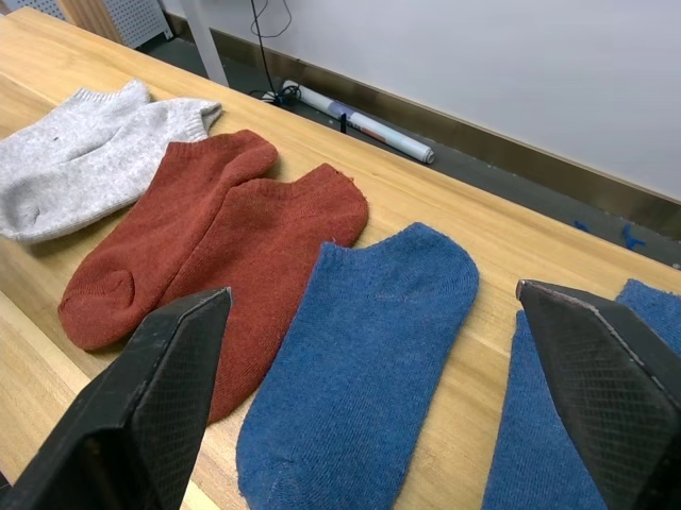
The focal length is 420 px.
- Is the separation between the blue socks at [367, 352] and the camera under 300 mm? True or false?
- True
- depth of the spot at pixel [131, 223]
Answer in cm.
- 28.2 cm
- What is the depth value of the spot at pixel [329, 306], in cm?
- 23.2 cm
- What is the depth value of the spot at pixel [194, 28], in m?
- 1.054 m
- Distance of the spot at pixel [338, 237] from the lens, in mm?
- 264 mm
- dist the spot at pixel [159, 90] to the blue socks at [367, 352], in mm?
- 319 mm
